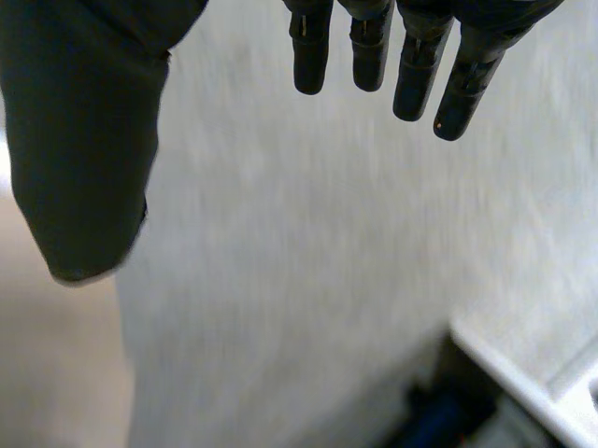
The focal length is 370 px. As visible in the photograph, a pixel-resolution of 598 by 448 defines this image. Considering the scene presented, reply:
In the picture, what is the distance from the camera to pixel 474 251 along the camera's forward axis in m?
0.959

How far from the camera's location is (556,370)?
1.608 m

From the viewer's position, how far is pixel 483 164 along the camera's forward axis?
2.693ft

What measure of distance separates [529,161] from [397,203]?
0.385 metres

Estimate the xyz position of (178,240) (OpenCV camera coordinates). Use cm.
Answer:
(-19.3, 3.2, 60.9)

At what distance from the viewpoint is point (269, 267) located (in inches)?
28.00

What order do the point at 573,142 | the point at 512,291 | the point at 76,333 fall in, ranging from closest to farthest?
the point at 76,333 < the point at 573,142 < the point at 512,291

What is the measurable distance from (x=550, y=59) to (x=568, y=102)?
0.145 meters

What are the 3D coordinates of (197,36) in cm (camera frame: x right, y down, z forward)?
(-13.0, -24.4, 48.5)

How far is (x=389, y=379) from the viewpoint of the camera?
109.2cm

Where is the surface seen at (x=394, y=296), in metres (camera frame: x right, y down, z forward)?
(0.245, 0.187, 0.911)

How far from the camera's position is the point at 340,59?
57.7 cm

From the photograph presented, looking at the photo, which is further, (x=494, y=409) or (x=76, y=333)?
(x=494, y=409)

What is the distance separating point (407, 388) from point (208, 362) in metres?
0.713

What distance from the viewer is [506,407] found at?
1.208 m

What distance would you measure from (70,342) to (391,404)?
38.12 inches

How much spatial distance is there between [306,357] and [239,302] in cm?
26.9

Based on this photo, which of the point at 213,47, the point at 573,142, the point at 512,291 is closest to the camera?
the point at 213,47

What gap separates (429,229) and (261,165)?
0.448m

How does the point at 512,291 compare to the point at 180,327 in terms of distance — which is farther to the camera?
the point at 512,291

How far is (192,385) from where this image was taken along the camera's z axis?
2.551 ft

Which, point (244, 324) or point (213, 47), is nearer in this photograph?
point (213, 47)

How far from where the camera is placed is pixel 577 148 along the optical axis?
3.082 feet
